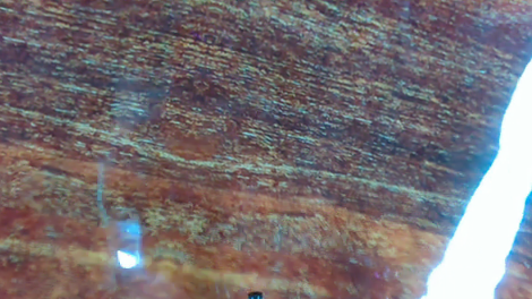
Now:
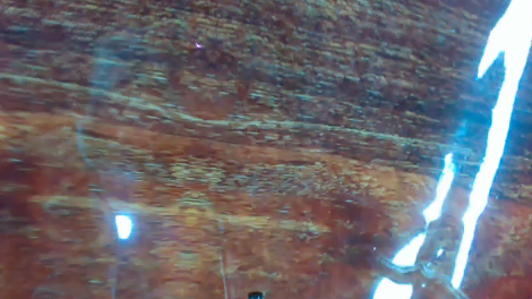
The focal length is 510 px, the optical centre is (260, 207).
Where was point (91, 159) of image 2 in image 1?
[49, 198]
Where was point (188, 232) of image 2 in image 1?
[160, 289]
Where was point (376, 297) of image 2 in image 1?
out of view
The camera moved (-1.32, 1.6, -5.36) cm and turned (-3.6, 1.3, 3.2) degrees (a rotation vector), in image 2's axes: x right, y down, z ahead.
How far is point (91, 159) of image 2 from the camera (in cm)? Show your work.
Same point in image 1: (49, 198)
Lens distortion: small
With the camera's turn undone = (49, 198) rotated by (3.6, -1.3, -3.2) degrees = (34, 178)
Parallax in x = 34 − 91 = -57 px
Pixels from centre = 34 − 260 = -226 px
Depth = (focal length × move right − pixels from centre × move ahead) ÷ parallax = (510 × (-1.32) − (-226) × (-5.36)) ÷ (-57) = (-673.2 − 1211.36) ÷ (-57) = -1884.56 ÷ (-57) = 33.1 cm
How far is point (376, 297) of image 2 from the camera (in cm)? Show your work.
Same point in image 1: out of view, so can't triangulate
Depth ≈ 41.9 cm
